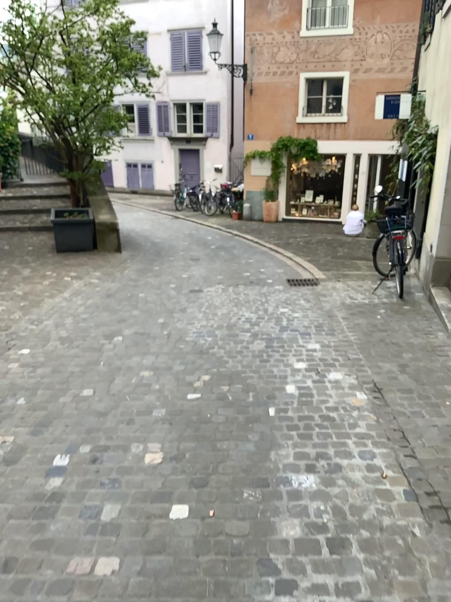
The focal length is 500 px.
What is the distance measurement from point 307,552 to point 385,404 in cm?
142

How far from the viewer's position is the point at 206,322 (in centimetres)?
484

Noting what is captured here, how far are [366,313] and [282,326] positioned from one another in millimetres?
931

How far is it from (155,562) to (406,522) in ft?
3.49

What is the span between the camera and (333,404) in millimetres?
3189

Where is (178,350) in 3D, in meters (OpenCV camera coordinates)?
(-0.38, 0.46, 4.17)

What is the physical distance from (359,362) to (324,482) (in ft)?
5.20

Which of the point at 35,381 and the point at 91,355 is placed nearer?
the point at 35,381

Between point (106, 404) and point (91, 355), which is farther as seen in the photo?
point (91, 355)

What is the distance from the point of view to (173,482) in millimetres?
2451

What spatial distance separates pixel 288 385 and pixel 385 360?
35.1 inches

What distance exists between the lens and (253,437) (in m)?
2.84

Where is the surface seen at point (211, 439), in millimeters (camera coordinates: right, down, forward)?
(-74, 815, 2830)

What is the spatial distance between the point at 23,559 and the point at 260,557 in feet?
3.06

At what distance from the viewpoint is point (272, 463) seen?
2.59m

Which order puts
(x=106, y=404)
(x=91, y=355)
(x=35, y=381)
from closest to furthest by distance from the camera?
(x=106, y=404) → (x=35, y=381) → (x=91, y=355)

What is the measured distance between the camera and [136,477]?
98.3 inches

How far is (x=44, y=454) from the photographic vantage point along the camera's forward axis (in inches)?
107

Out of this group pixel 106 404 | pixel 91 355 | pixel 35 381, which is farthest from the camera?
pixel 91 355

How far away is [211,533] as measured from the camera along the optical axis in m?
2.10

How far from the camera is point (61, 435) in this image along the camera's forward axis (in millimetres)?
2916

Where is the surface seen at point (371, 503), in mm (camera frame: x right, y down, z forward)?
(659, 938, 2268)
